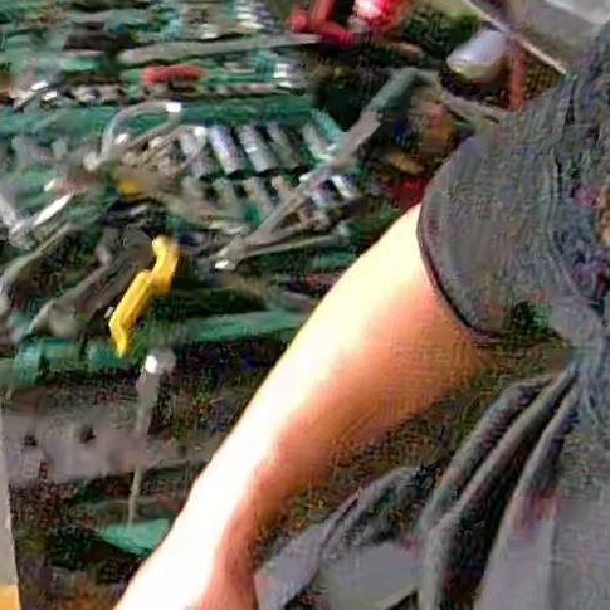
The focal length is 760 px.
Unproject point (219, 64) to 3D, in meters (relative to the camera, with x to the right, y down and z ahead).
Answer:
(-0.100, -0.278, 0.868)

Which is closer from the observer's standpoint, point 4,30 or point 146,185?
point 146,185

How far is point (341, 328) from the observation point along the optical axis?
43.0 centimetres

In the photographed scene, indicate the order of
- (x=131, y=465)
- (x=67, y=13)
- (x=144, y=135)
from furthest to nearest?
1. (x=67, y=13)
2. (x=144, y=135)
3. (x=131, y=465)

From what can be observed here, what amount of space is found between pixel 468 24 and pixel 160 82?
0.565 meters

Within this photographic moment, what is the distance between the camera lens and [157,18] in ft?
3.019

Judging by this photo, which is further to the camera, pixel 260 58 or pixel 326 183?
pixel 260 58

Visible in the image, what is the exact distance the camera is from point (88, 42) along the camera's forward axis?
0.858 metres

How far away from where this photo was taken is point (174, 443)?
26.16 inches

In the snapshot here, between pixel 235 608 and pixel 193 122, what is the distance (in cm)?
53.5

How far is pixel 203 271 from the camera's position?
676 millimetres

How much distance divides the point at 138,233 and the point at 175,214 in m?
0.048

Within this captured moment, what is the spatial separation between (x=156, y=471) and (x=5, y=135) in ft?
1.204

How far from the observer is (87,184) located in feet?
2.294

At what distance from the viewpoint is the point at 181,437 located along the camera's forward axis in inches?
26.22

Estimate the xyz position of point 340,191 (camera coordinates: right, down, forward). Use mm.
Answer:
(31, -116, 793)

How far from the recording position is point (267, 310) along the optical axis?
674 millimetres

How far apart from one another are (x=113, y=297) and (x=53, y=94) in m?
0.275

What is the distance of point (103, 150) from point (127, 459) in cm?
30.6

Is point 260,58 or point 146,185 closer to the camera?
point 146,185

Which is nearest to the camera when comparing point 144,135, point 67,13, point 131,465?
point 131,465

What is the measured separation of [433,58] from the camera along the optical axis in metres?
1.122

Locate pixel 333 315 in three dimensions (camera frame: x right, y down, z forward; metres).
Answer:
(0.014, 0.005, 0.441)
